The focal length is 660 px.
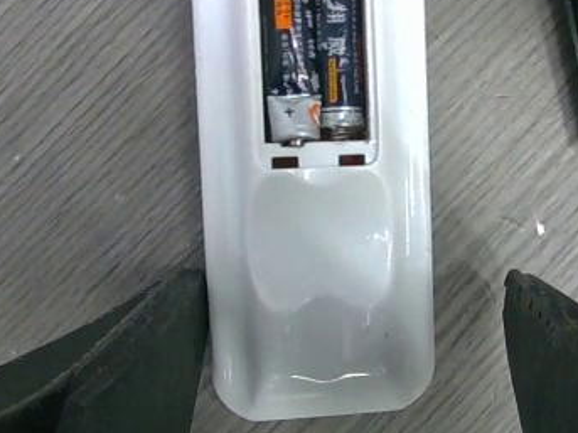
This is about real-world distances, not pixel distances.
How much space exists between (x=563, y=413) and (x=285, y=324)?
2.35 inches

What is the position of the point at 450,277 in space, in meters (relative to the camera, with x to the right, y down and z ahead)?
(0.039, 0.015, 0.158)

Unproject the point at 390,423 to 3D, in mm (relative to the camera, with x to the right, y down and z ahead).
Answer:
(25, 51, 160)

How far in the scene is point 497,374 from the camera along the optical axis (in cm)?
16.0

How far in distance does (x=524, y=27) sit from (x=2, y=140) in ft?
0.403

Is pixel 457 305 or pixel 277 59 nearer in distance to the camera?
pixel 277 59

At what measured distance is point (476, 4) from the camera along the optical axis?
0.152 m

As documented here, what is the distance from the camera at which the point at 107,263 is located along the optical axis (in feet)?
0.513

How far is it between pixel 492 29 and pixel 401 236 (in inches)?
2.23

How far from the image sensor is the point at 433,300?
0.518 ft

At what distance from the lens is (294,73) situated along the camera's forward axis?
13.5 centimetres

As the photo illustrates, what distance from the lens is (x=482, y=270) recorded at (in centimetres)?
15.8

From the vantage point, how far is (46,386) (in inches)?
3.41

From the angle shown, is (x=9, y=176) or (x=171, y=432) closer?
(x=171, y=432)

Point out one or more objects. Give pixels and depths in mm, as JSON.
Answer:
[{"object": "white remote", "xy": [321, 256], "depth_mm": 139}]

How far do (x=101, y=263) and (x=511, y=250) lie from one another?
96 millimetres

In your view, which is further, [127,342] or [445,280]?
[445,280]

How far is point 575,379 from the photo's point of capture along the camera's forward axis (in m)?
0.096
